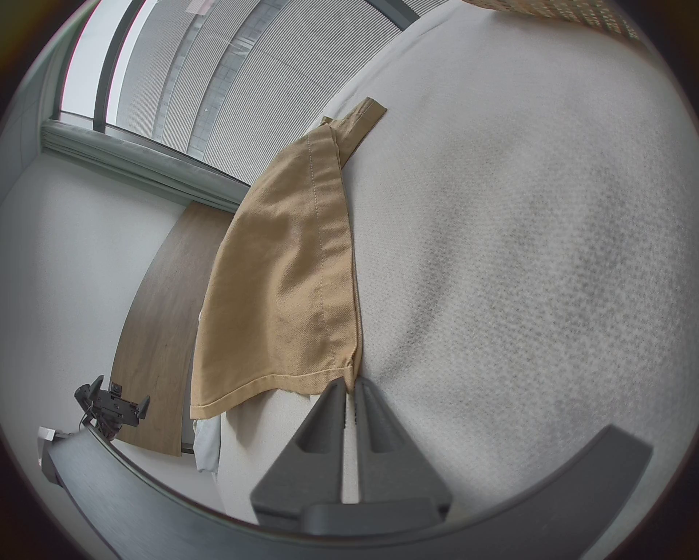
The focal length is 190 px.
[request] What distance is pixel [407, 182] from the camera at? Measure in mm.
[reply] 88
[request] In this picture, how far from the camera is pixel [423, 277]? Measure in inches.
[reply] 2.8
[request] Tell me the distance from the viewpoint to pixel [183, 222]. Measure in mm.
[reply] 955
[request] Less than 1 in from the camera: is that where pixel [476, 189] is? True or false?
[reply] False.
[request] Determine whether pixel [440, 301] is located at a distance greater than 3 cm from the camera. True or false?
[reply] True.
